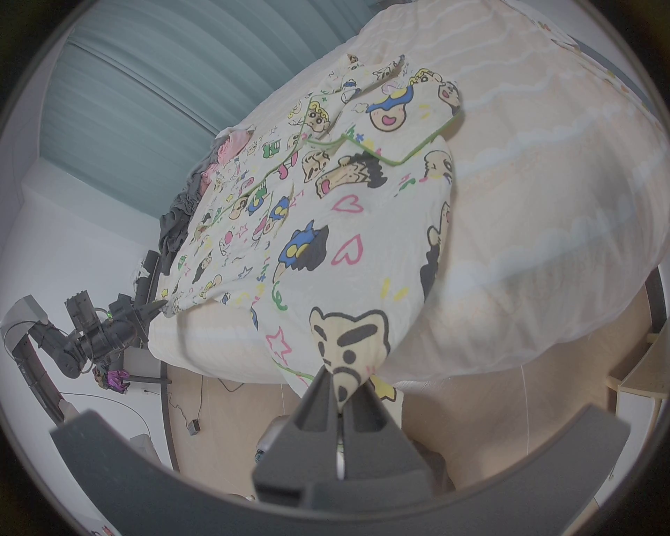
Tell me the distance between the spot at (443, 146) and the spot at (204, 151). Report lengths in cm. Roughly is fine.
202 centimetres
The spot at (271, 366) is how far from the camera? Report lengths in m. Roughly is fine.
0.16 metres
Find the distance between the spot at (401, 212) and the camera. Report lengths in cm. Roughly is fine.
9 centimetres
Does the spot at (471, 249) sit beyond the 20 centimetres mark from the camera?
no
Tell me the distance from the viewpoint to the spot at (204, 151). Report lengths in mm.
1273 millimetres
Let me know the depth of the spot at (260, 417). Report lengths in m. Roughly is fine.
0.65 metres
